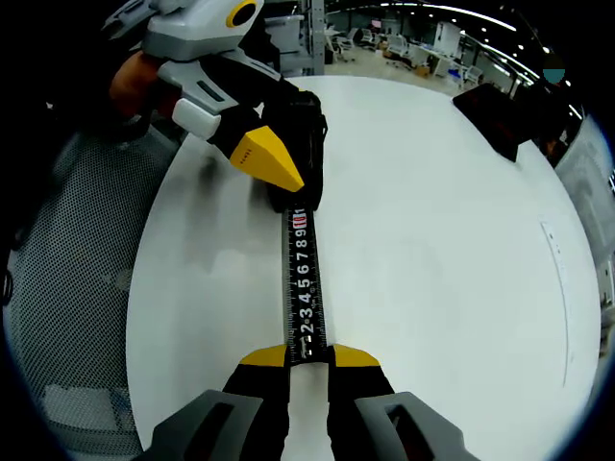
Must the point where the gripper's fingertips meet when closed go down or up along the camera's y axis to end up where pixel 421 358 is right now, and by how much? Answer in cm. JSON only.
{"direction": "down", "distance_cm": 2.3}

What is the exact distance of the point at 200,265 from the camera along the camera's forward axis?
0.158m

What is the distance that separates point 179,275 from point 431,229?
23.4 cm

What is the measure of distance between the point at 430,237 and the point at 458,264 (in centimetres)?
3.8

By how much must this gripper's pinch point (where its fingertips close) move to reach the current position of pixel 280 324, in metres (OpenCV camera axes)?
(-0.025, -0.005, 0.010)

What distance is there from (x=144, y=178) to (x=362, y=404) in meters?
0.331

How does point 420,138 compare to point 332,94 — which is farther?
point 332,94

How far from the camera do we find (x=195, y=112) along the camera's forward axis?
91mm

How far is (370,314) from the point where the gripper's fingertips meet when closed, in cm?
4.2

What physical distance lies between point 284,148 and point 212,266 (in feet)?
0.361

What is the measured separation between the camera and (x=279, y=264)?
15.6cm

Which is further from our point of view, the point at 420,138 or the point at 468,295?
the point at 420,138

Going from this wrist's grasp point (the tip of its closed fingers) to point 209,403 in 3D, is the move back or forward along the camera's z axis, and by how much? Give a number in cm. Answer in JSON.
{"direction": "back", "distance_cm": 7.9}

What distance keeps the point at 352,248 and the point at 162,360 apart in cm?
18.9

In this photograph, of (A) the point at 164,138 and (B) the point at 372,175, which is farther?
(A) the point at 164,138

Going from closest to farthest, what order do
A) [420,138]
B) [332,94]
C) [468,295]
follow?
[468,295]
[420,138]
[332,94]

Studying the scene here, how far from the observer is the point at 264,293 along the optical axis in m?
0.146

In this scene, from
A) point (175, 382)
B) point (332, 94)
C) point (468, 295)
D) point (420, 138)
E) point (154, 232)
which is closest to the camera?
point (175, 382)

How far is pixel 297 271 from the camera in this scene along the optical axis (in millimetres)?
126

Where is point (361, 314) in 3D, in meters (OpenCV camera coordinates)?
(0.037, 0.050, 0.136)

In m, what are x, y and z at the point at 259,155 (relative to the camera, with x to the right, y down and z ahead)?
(-0.032, -0.057, 0.118)

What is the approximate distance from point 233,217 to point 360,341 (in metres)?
0.150

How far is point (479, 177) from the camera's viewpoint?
0.197 m

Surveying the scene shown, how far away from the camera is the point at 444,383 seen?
4.09 inches

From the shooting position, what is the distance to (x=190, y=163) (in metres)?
0.228

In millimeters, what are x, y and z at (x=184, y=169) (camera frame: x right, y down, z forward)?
(-170, -101, 223)

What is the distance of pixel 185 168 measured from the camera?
22.4 cm
